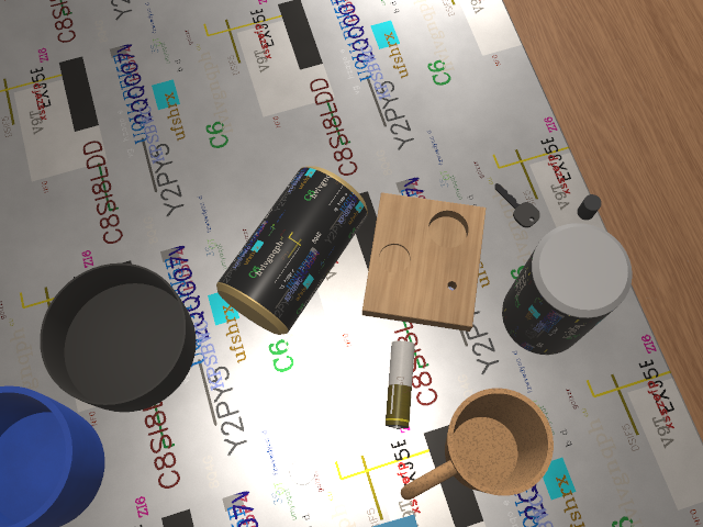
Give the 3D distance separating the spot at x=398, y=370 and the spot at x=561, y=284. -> 0.150 meters
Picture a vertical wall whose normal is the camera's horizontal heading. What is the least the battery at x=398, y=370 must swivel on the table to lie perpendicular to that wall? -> 7 deg
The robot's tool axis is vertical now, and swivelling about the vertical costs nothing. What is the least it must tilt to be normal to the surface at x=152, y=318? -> 0 deg
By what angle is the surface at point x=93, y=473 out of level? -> 87 deg
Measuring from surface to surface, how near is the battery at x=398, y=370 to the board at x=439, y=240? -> 0.019 meters
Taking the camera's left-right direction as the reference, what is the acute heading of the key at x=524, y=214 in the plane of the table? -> 49 deg
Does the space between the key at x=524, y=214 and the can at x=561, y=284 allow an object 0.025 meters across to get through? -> yes
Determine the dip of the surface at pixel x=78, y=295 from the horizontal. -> 88 deg
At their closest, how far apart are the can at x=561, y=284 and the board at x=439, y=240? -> 0.023 meters
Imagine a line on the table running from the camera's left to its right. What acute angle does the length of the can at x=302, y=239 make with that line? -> 57 deg
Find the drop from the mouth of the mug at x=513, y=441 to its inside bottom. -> 0.073 meters
